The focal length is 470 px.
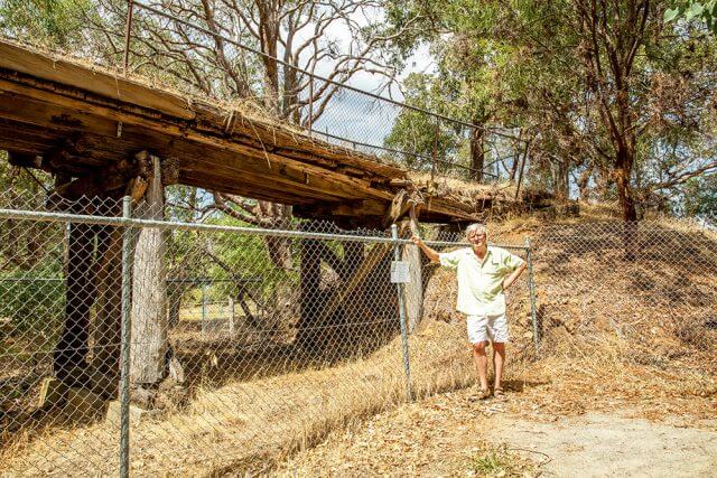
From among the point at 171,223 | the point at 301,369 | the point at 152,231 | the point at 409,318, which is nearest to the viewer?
the point at 171,223

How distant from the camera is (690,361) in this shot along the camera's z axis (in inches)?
263

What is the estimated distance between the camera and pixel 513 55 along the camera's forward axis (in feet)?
29.6

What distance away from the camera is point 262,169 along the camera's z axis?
7301mm

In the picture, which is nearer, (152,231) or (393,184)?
(152,231)

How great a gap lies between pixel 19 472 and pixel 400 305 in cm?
373

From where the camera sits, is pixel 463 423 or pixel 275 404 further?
pixel 275 404

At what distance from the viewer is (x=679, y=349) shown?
700cm

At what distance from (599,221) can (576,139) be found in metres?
3.39

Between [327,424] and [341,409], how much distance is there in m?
0.24

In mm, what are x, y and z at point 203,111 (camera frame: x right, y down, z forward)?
(-1929, -1588, 5863)

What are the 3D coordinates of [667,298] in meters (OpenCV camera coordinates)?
(5.46, 1.05, 8.34)

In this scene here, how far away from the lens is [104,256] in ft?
20.5

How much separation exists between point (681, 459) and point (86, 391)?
663 cm

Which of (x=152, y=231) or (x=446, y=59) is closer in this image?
(x=152, y=231)

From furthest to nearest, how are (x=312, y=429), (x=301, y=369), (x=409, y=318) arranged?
1. (x=409, y=318)
2. (x=301, y=369)
3. (x=312, y=429)

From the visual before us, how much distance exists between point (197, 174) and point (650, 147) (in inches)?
697

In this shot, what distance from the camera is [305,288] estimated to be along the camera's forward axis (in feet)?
32.8

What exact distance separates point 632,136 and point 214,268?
12.9 metres

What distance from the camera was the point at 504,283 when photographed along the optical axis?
5.07m

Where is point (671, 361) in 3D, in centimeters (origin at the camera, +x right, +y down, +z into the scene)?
(443, 173, 668)

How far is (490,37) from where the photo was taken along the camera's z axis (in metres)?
9.69

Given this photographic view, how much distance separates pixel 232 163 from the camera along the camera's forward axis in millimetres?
6988
